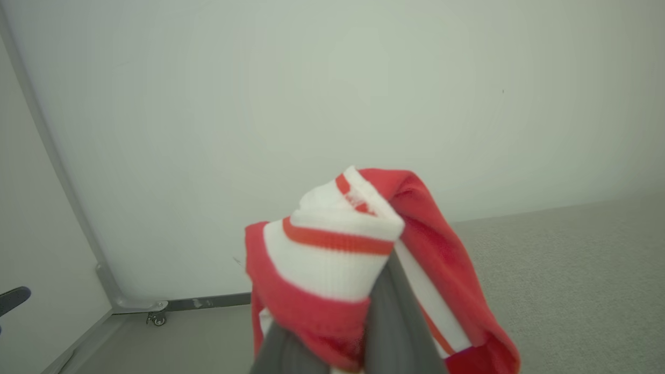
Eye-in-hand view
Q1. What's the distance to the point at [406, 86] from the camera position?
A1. Approximately 0.662 metres.

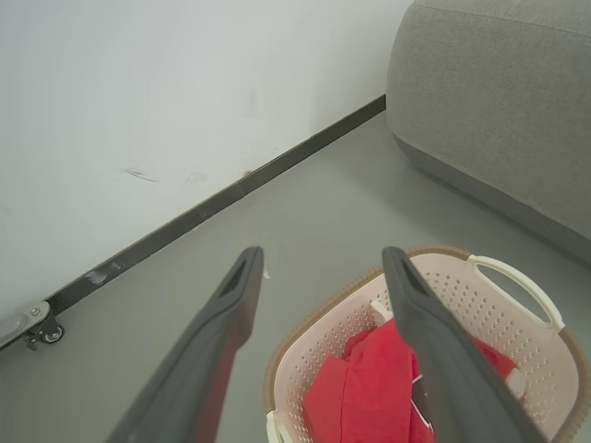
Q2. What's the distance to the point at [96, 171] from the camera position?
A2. Approximately 0.559 metres.

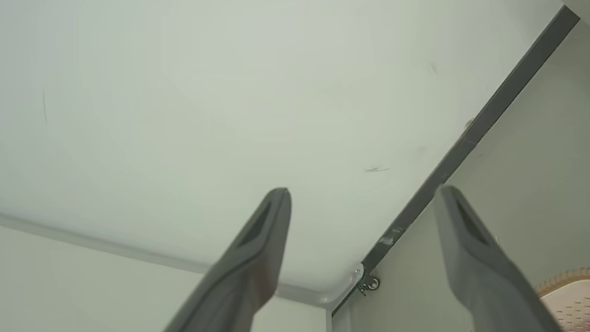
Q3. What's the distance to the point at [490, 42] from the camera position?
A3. Approximately 0.629 metres.

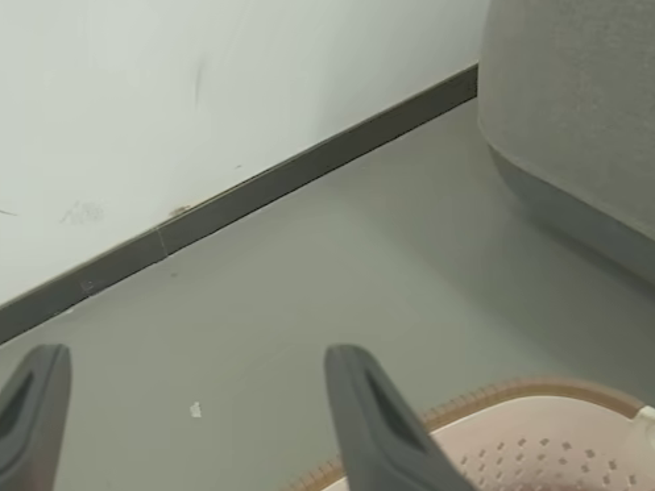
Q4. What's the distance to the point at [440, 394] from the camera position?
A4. Approximately 0.578 metres.

